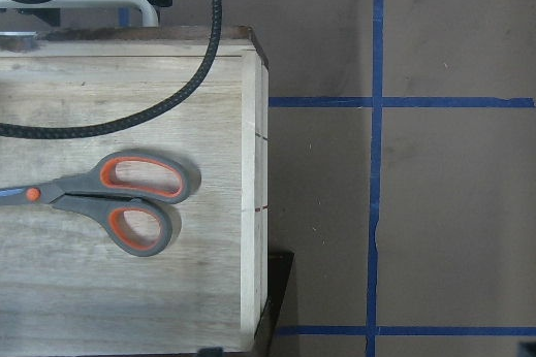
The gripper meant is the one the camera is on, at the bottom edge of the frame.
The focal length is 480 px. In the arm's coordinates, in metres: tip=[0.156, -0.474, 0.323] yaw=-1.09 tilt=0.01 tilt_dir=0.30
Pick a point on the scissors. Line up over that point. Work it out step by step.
Scissors: pixel (94, 194)
Where the gripper would land: (346, 206)
Offset right in the picture ≈ -0.193 m
Offset up in the picture ≈ 0.033 m
Picture right, in the arm's axes = (cos(yaw), sin(yaw)) = (cos(-1.09), sin(-1.09)) = (0.462, -0.887)
Picture up, in the arm's axes = (-sin(yaw), cos(yaw)) = (0.887, 0.462)
Move = offset right × picture right + offset up × picture up = -0.193 × (0.462, -0.887) + 0.033 × (0.887, 0.462) = (-0.060, 0.186) m
Goal = tip + move = (0.156, -0.474) + (-0.060, 0.186) = (0.096, -0.288) m
Distance to move = √((-0.060)² + 0.186²) = 0.195 m
Lined up to begin with (within 0.02 m)? 0.195 ≥ 0.02, so no
